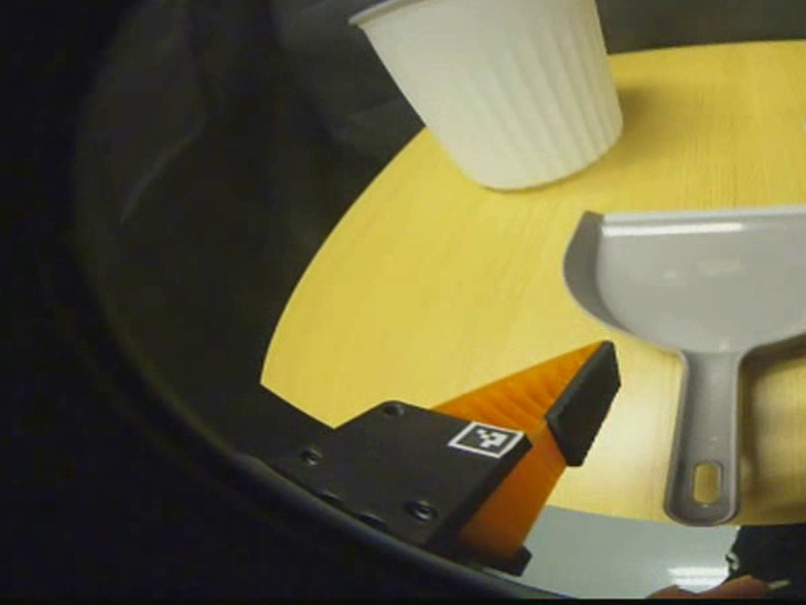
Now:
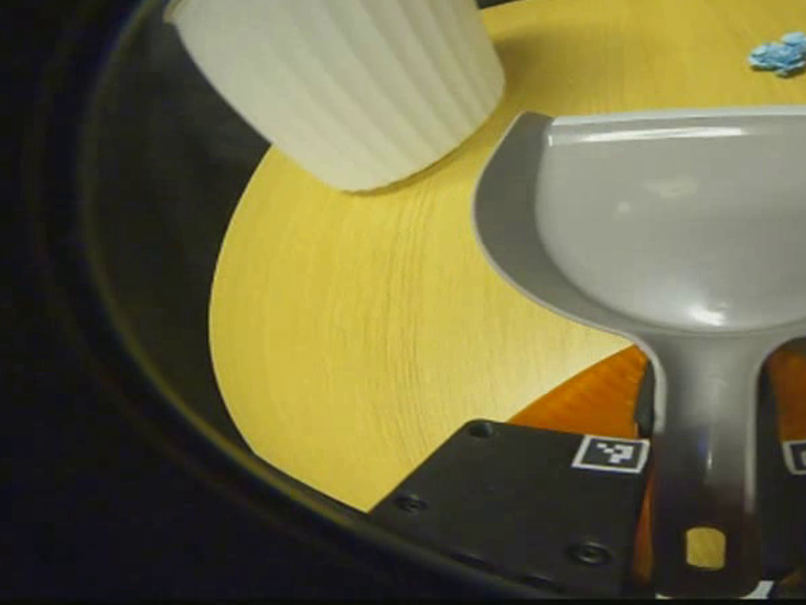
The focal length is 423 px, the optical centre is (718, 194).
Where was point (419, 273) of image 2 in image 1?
[538, 250]
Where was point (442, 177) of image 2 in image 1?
[567, 188]
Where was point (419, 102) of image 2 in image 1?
[556, 131]
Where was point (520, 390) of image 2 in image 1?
[596, 331]
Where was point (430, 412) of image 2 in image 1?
[524, 341]
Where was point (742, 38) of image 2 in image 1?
out of view
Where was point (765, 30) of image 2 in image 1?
out of view
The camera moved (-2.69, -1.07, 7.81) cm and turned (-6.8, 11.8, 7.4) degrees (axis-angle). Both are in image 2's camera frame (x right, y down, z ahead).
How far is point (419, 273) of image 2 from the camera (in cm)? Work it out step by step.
In image 1: (538, 250)
Lens distortion: too large to triangulate
Depth ≈ 16.3 cm
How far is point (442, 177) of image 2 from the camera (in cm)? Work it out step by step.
In image 1: (567, 188)
Lens distortion: too large to triangulate
Depth ≈ 20.6 cm
